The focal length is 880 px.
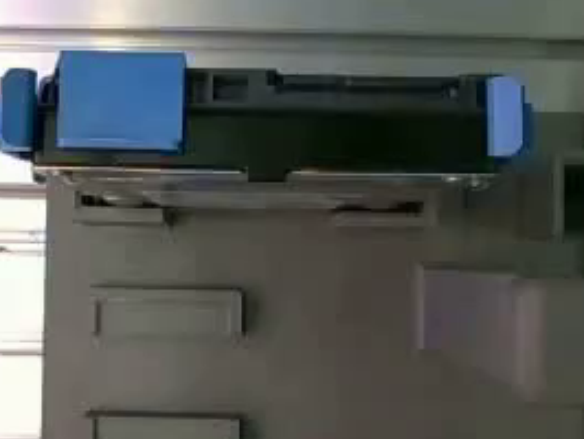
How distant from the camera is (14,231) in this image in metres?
0.335

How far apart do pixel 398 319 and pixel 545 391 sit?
0.447 feet

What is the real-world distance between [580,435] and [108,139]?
237mm

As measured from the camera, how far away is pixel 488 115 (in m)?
0.183

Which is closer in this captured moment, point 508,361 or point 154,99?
point 154,99

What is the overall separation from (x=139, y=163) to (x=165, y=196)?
7.0cm

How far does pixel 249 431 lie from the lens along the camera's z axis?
1.076ft

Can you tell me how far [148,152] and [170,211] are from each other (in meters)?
0.135

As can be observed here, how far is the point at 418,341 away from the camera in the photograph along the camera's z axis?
33.4 centimetres

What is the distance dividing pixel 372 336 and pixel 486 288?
0.104m

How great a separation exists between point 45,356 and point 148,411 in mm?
44

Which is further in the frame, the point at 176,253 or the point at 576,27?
the point at 576,27

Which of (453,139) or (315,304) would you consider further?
(315,304)

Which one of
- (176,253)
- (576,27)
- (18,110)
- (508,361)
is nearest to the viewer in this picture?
(18,110)

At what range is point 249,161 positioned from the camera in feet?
0.605

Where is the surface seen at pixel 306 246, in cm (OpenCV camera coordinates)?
(0.5, 1.0, 33.2)

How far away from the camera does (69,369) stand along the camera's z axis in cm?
32.4

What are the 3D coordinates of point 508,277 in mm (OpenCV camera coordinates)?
(52, 14, 214)

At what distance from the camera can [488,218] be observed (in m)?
0.338

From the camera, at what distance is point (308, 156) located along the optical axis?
18.6cm

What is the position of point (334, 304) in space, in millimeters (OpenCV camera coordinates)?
(16, 32, 332)

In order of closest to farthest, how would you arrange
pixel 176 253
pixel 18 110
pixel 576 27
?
pixel 18 110, pixel 176 253, pixel 576 27

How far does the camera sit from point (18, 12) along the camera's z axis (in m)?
0.336
